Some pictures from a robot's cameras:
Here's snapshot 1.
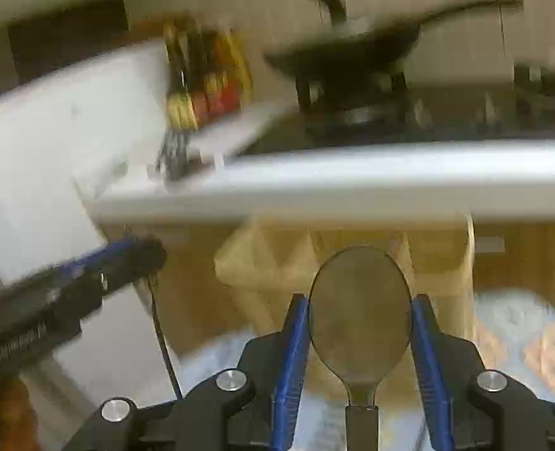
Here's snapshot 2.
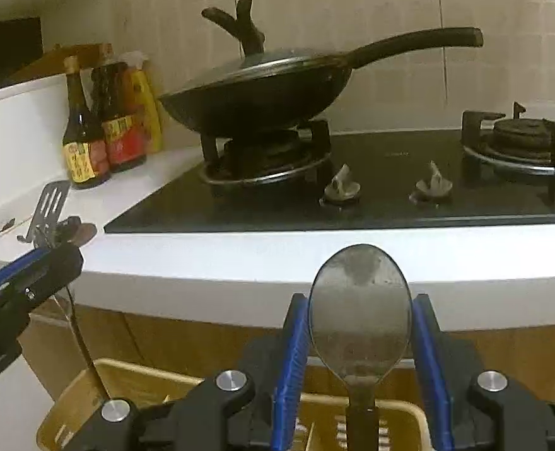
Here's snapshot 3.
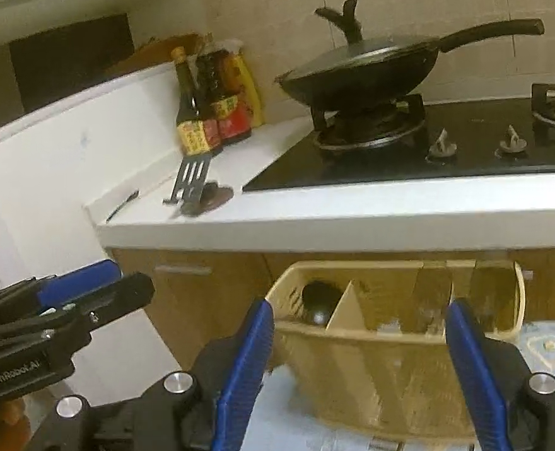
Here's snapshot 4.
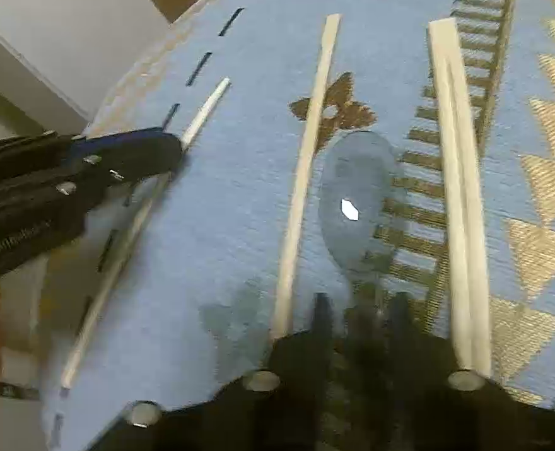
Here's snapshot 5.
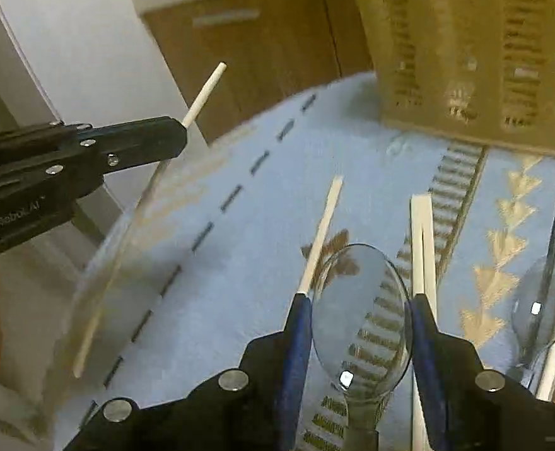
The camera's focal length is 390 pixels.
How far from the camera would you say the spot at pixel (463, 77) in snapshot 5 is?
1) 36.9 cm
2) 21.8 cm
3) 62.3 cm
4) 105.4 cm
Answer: 2) 21.8 cm
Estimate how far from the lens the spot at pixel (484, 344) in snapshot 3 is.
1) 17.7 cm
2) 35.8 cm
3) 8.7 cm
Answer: 3) 8.7 cm
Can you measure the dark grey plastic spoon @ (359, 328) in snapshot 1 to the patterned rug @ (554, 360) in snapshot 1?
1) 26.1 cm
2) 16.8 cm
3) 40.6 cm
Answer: 1) 26.1 cm
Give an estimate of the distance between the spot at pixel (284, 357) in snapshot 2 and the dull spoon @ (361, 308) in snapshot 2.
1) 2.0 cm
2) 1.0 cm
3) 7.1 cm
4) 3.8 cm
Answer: 4) 3.8 cm
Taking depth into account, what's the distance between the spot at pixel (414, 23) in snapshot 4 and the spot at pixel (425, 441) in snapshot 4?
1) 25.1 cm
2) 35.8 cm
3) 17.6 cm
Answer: 3) 17.6 cm
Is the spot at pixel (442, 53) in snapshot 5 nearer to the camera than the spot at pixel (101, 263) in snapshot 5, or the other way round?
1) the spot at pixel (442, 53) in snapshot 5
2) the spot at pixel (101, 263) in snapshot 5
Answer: 1) the spot at pixel (442, 53) in snapshot 5
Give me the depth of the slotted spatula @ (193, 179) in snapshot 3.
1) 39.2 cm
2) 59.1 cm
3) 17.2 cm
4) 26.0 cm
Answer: 2) 59.1 cm
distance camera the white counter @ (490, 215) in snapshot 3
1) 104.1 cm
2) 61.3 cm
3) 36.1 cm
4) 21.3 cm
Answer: 3) 36.1 cm
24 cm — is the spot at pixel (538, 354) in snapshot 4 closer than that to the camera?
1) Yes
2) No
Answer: 1) Yes
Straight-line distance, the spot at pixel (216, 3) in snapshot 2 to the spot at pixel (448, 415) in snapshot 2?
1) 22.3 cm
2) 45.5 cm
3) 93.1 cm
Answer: 3) 93.1 cm
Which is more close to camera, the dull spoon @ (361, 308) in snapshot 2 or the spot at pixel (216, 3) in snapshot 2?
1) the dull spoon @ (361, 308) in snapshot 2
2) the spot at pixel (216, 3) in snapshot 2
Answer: 1) the dull spoon @ (361, 308) in snapshot 2
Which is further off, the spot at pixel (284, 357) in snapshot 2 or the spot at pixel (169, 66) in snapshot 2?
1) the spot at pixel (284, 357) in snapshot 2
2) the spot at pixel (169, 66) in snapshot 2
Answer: 2) the spot at pixel (169, 66) in snapshot 2
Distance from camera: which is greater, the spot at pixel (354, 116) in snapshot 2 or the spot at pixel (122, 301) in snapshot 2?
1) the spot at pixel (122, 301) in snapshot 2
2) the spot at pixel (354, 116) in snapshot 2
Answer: 2) the spot at pixel (354, 116) in snapshot 2
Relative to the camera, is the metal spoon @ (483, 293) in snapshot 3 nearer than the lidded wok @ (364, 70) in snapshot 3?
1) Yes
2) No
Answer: 1) Yes
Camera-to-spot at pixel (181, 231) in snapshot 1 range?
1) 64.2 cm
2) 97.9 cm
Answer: 1) 64.2 cm
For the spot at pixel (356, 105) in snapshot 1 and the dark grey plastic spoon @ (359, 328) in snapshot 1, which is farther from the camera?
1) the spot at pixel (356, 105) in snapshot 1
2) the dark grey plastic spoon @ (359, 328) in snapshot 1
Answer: 1) the spot at pixel (356, 105) in snapshot 1
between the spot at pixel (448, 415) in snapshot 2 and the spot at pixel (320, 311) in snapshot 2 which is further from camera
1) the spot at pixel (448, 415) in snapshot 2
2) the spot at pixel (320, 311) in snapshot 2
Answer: 2) the spot at pixel (320, 311) in snapshot 2
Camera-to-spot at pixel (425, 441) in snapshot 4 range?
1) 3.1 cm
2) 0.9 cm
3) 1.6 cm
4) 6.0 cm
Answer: 4) 6.0 cm
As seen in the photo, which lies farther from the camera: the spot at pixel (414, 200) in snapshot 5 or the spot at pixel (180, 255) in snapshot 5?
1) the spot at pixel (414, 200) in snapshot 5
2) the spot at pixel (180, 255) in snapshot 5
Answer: 2) the spot at pixel (180, 255) in snapshot 5
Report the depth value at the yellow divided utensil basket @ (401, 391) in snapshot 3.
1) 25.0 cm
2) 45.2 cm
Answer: 1) 25.0 cm
